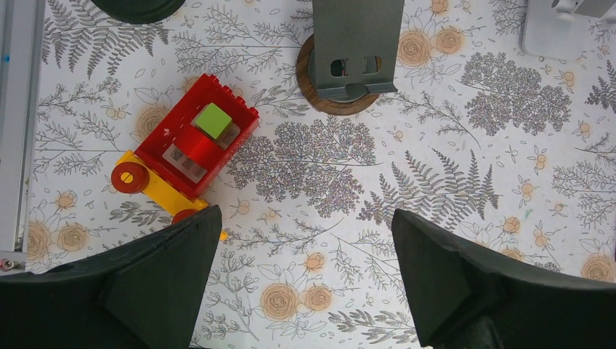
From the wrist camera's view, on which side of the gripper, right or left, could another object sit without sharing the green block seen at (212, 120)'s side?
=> Right
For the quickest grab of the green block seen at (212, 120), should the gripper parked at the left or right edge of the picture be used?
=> Left
